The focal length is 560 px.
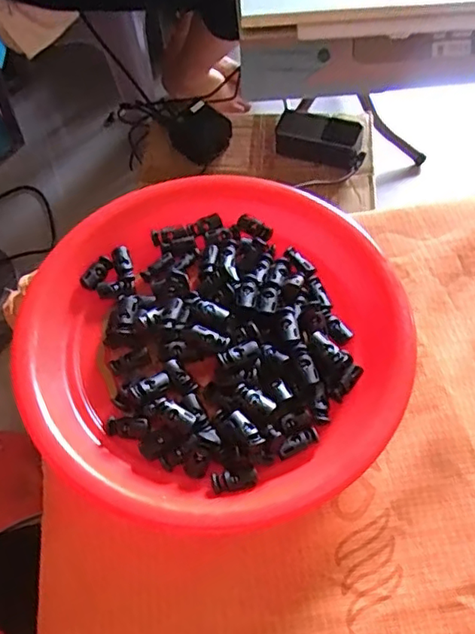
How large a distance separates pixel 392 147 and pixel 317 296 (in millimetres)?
878

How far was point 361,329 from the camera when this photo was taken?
38.7cm

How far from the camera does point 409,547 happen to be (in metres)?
0.338

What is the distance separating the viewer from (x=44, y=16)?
3.156 feet

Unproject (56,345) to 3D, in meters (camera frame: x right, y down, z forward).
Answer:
(-0.124, 0.020, 0.380)

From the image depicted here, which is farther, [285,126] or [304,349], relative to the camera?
[285,126]

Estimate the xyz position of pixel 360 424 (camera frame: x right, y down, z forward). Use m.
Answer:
(0.076, 0.067, 0.347)

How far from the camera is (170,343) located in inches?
14.92

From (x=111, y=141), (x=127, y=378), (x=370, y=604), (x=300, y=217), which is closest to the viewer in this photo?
(x=370, y=604)

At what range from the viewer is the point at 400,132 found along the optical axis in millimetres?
1147

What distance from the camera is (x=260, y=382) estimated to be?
0.360 meters

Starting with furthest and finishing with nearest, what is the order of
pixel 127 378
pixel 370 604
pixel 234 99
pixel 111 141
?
pixel 111 141
pixel 234 99
pixel 127 378
pixel 370 604

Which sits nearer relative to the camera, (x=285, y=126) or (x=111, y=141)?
(x=285, y=126)

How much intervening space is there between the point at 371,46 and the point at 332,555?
0.592 meters

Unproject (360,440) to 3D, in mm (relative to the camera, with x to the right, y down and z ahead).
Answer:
(74, 74, 338)

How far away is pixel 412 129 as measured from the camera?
1142mm

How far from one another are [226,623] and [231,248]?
25.2 cm

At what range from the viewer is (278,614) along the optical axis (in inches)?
12.47

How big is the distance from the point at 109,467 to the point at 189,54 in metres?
1.039

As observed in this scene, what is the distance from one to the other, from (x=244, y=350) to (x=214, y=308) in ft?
0.127

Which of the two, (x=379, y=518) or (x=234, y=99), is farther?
(x=234, y=99)

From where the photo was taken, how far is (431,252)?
0.446 meters

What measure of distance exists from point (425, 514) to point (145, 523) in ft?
0.566
